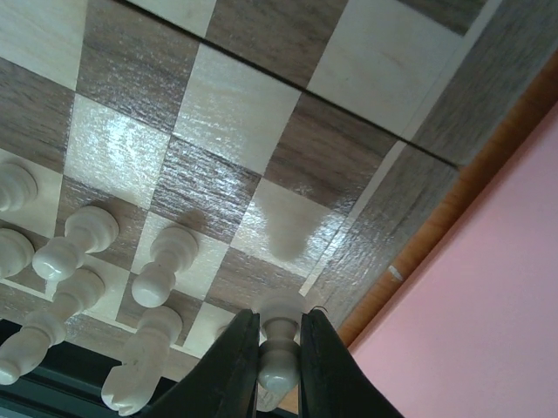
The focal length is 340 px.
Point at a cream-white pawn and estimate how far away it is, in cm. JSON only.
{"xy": [23, 350], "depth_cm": 10.4}
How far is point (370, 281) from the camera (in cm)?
12.4
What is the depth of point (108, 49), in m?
0.10
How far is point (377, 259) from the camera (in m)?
0.12
